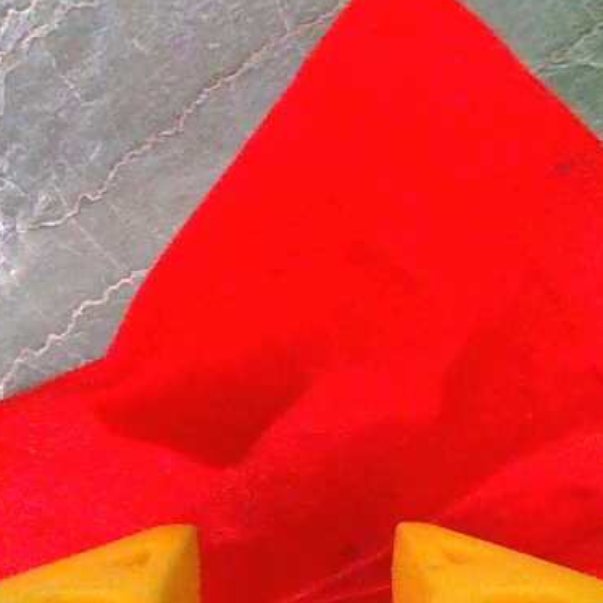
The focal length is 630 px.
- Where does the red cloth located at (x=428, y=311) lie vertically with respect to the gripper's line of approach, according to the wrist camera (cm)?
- 2.4 centimetres up
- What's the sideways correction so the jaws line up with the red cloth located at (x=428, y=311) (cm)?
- 2.4 centimetres right
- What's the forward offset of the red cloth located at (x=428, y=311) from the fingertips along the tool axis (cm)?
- roughly 3.3 centimetres
